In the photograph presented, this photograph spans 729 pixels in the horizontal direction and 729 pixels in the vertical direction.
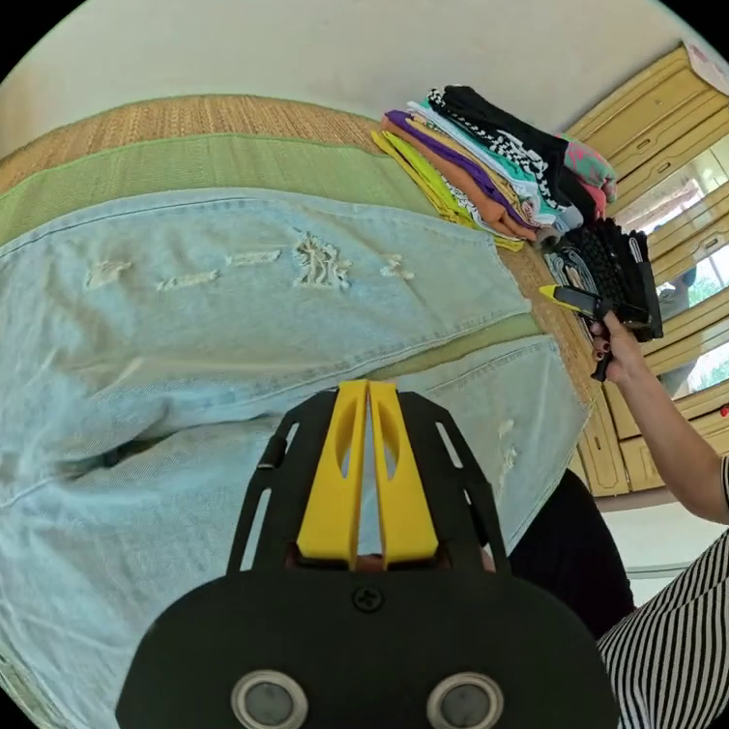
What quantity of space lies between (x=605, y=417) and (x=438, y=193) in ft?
4.896

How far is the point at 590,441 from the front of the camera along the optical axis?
128.9 cm

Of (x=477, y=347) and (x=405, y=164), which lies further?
(x=405, y=164)

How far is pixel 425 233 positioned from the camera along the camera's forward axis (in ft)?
1.667

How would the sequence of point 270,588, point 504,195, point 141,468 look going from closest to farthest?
point 270,588
point 141,468
point 504,195

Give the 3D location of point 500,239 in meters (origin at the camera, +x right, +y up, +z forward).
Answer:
(0.371, 0.354, 0.663)

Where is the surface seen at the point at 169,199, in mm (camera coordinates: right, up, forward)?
(-268, 235, 285)

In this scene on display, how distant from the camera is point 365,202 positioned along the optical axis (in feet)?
1.528

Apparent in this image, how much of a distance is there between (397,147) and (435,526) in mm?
814

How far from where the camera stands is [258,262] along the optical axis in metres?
0.315

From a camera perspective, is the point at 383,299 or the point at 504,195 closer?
the point at 383,299

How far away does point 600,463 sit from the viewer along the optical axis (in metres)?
1.251

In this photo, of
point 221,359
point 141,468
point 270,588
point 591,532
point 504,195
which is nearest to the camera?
point 270,588

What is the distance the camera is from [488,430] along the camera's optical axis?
370 mm

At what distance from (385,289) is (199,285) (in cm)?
24.5

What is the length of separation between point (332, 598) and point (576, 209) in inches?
44.95

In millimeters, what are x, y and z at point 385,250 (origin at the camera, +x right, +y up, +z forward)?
(33, 185, 427)

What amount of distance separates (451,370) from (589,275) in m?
0.841

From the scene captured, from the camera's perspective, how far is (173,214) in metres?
0.284

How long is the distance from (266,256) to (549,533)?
0.618m

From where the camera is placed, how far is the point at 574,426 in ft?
1.594

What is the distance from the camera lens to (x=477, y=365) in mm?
413
